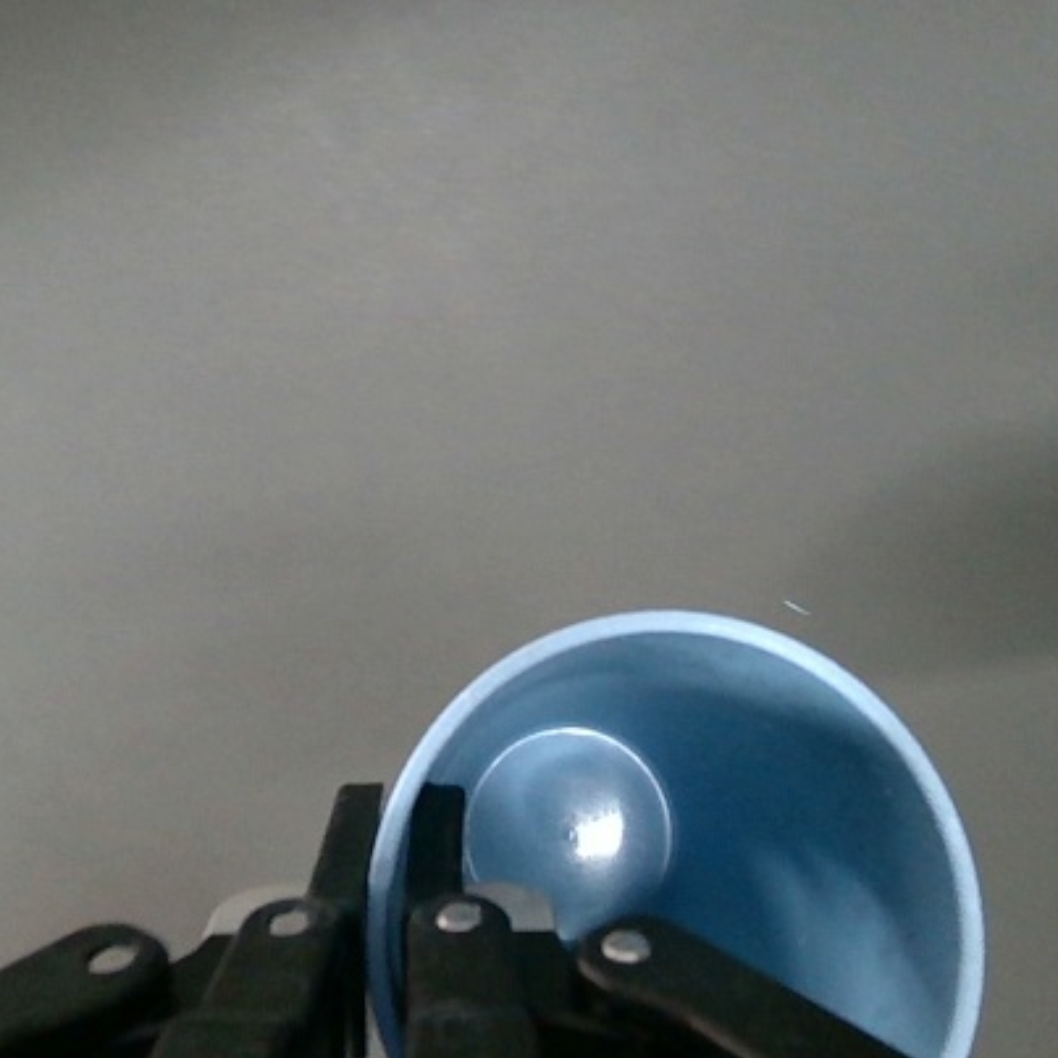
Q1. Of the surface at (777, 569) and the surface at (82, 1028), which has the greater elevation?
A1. the surface at (82, 1028)

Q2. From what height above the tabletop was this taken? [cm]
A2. 40.0 centimetres

